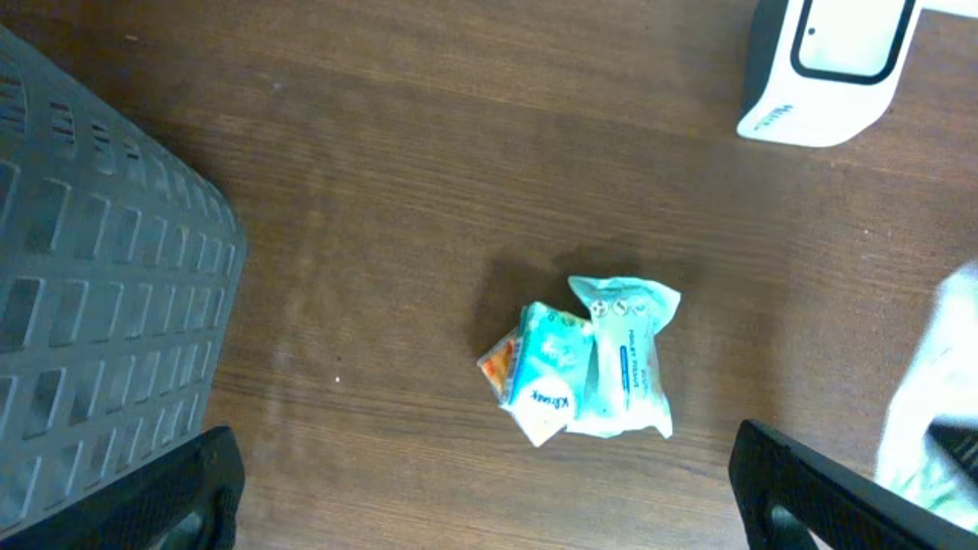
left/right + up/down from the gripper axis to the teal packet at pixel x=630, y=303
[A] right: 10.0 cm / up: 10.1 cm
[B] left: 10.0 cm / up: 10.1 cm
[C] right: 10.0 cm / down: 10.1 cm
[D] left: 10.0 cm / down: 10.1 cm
C

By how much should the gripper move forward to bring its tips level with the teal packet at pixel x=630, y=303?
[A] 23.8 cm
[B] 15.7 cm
A

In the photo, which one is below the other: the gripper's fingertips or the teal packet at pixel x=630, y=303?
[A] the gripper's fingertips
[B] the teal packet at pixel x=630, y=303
A

